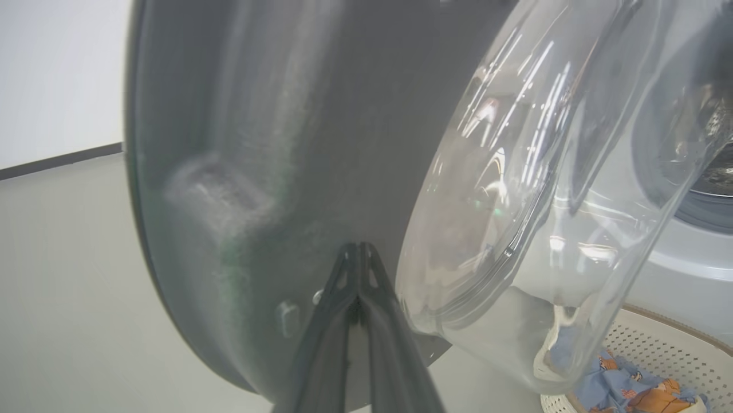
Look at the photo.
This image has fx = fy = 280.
distance from camera to pixel (630, 349) (inches)? Round it. Write numbers in words. Nineteen inches.
does pixel (645, 341) sit further than 30 inches away from the lens
Answer yes or no. No.
What's the camera depth reading for pixel (656, 317) (inches)? Round it. Write numbers in words. Seventeen inches.
So how far is pixel (488, 376) from pixel (642, 319) (inches)? Round it. Write numbers in words. Eleven inches.
